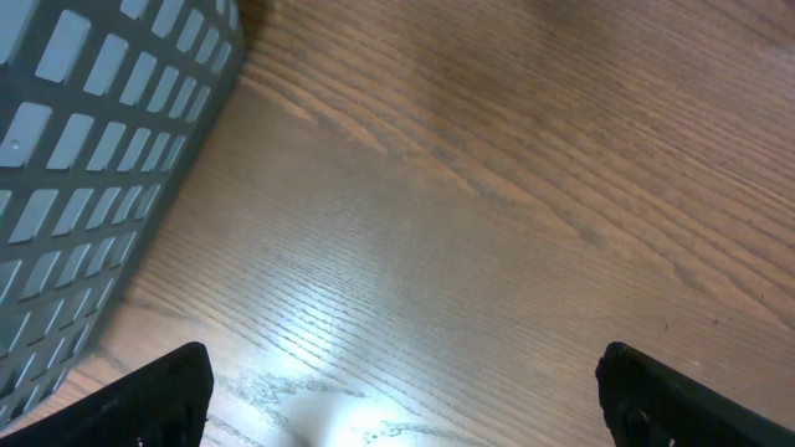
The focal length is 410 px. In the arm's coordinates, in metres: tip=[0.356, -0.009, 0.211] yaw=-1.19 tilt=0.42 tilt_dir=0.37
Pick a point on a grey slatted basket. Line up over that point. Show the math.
Grey slatted basket: pixel (119, 67)
Where the gripper would land: (396, 258)
Gap right in the picture ~ -0.124 m
Gap up in the picture ~ 0.099 m
Picture right, in the arm's axes = (cos(yaw), sin(yaw)) = (cos(-1.19), sin(-1.19)) = (0.372, -0.928)
Picture up, in the arm's axes = (-sin(yaw), cos(yaw)) = (0.928, 0.372)
Move = gap right * picture right + gap up * picture up = -0.124 * (0.372, -0.928) + 0.099 * (0.928, 0.372) = (0.046, 0.152) m
Target = tip + move = (0.356, -0.009) + (0.046, 0.152) = (0.402, 0.143) m
Distance to move = sqrt(0.046**2 + 0.152**2) = 0.159 m
Lined up to begin with (within 0.02 m)? 0.159 >= 0.02, so no
